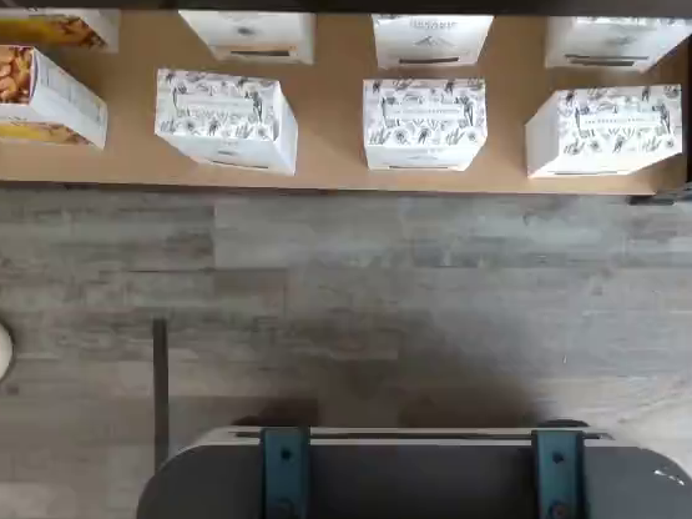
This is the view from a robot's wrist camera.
Report the depth value at the tan board located at (333, 126). (in inches) Round it. Return JSON.
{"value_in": 37}
is the spot at pixel (408, 0) behind the spot at pixel (156, 404) depth-wise
Return JSON.
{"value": false}
Camera distance of the spot at pixel (470, 184) (inches)? Round it. Return JSON.
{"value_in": 36}
